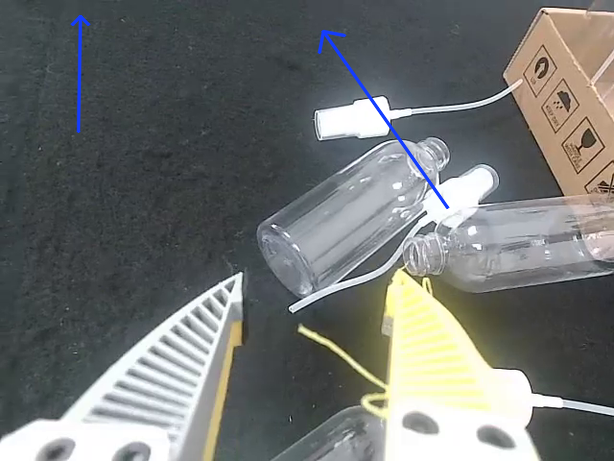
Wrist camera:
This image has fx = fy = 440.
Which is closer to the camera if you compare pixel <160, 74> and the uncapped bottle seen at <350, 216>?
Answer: the uncapped bottle seen at <350, 216>
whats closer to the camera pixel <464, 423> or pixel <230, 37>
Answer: pixel <464, 423>
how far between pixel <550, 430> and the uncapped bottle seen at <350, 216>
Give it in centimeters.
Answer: 12.4 cm
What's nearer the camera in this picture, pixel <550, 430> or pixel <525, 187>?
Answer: pixel <550, 430>
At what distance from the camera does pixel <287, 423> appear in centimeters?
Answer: 17.8 cm
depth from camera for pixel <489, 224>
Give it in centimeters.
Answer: 19.7 cm
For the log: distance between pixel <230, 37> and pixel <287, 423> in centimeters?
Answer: 25.0 cm
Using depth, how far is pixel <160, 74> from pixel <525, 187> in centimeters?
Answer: 23.5 cm
